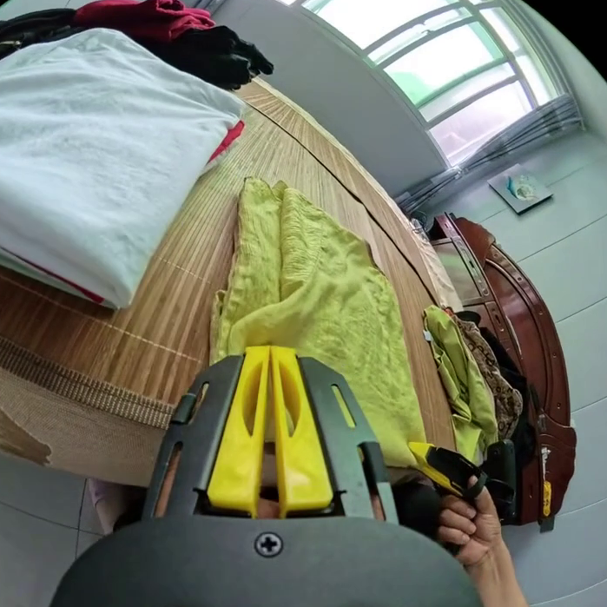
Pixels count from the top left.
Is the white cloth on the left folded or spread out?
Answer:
It is folded and lying in a neat stack.
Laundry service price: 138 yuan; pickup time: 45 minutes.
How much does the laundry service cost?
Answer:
138 yuan
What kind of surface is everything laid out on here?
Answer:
Things are laid out on a slatted, woven mat that looks like bamboo.
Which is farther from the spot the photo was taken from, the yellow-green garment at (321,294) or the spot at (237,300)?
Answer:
The yellow-green garment at (321,294).
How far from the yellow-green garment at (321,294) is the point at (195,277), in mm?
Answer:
130 millimetres.
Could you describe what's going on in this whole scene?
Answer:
A gripper with yellow-and-black jaws is held over a yellow-green piece of fabric in a bright room. Other clothes are stacked or piled nearby, and a hand on the right holds another yellow-and-black tool. A large window and a carved dark reddish wooden piece are in the background.
